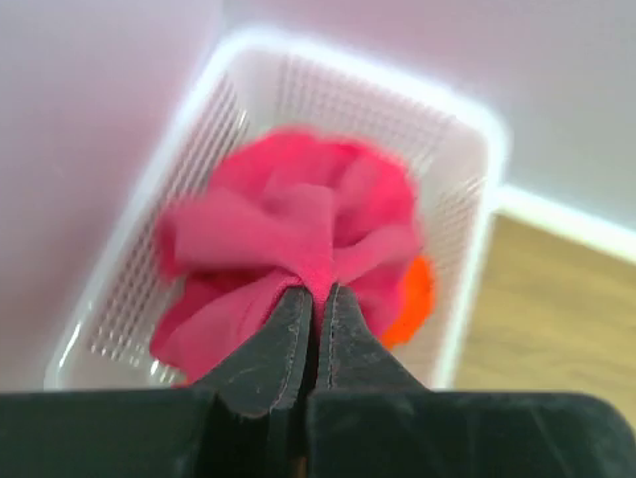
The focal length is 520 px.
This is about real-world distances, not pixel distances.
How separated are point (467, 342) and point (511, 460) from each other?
488mm

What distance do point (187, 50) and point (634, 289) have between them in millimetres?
493

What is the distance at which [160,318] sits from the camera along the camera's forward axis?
45.5cm

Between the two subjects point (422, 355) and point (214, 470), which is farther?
point (422, 355)

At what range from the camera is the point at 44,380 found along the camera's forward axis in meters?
0.366

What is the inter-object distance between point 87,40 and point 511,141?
355 mm

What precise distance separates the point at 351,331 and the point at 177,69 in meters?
0.357

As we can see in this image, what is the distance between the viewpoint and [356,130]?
0.512 meters

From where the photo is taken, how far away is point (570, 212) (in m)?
0.537

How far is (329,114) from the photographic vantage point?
50.5cm

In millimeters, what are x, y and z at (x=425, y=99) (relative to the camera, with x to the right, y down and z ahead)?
(95, -123, 453)

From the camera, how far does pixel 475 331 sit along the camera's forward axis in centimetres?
49.7

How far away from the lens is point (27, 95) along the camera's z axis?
0.255 metres

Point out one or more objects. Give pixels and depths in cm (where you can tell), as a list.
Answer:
- red t-shirt [300,215]
- orange t-shirt [410,303]
- basket [472,130]: 45.8 cm

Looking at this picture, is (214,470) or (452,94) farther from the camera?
(452,94)

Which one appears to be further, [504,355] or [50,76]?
[504,355]

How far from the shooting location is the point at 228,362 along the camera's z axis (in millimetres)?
90

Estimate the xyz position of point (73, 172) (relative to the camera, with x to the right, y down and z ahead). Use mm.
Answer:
(-148, -40, 319)
